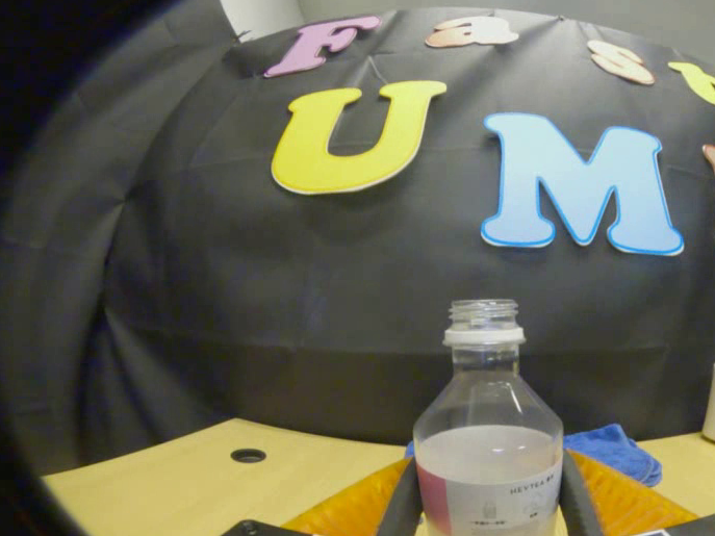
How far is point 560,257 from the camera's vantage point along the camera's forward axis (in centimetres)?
43.5

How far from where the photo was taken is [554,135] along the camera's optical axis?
485mm

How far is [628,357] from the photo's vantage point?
0.370 metres

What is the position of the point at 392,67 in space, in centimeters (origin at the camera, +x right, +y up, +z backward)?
(2.5, 52.7, -64.6)

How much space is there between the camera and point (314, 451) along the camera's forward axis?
0.468 metres

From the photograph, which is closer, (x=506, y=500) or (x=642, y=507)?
(x=642, y=507)

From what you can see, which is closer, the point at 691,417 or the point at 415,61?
the point at 691,417

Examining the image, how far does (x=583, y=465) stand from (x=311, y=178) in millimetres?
610

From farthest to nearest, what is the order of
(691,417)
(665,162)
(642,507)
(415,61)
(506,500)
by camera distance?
1. (415,61)
2. (665,162)
3. (691,417)
4. (506,500)
5. (642,507)

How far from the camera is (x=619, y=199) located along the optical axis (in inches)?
16.69

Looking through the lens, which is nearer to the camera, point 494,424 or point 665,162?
point 494,424

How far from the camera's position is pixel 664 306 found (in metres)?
0.366

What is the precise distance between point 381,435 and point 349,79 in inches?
32.43

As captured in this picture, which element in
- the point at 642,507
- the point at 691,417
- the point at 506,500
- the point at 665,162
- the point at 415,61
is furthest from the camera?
the point at 415,61

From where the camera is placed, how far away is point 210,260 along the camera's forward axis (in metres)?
0.629

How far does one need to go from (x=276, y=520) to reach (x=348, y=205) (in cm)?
52.2

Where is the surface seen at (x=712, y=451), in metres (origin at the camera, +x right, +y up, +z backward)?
(0.517, -0.323, -0.206)

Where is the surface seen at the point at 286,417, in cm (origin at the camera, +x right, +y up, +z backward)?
(-15.1, -29.4, -54.8)

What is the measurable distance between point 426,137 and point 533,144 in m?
0.191

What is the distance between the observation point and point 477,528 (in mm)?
81

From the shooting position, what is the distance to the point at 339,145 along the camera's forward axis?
1.996 feet

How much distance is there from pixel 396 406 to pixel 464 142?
0.519m

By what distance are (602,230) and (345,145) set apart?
493 mm
